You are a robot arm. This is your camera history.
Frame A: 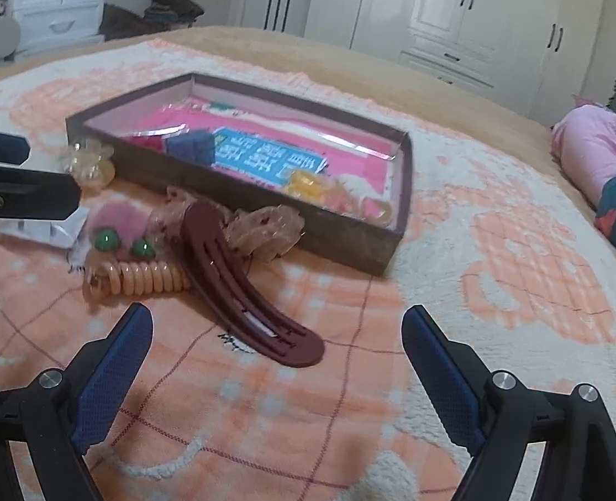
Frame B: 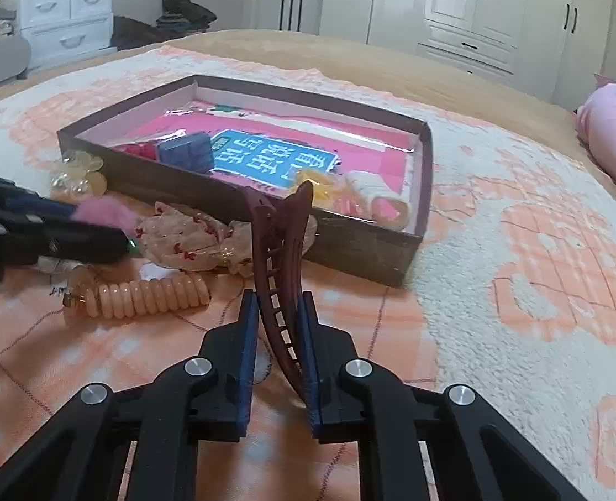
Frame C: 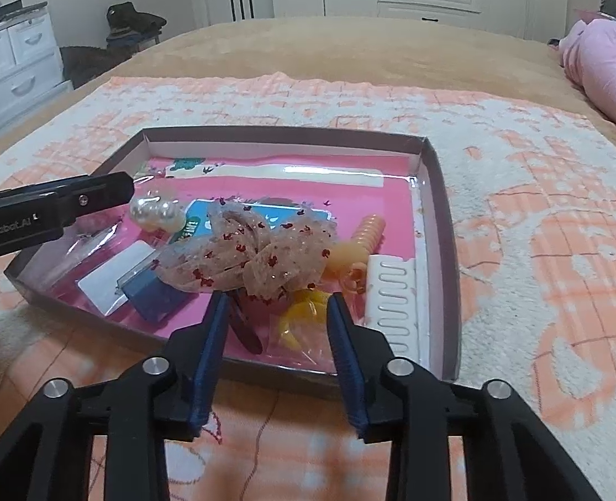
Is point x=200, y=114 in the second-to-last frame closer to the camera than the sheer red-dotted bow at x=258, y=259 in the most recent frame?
nope

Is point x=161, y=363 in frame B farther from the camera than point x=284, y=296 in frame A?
nope

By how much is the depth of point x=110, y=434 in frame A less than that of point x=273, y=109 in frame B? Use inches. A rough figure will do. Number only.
11

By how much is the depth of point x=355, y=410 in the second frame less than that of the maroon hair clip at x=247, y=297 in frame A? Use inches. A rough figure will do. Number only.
4

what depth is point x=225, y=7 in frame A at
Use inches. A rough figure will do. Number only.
106

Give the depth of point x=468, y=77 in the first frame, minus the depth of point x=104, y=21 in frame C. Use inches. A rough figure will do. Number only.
23

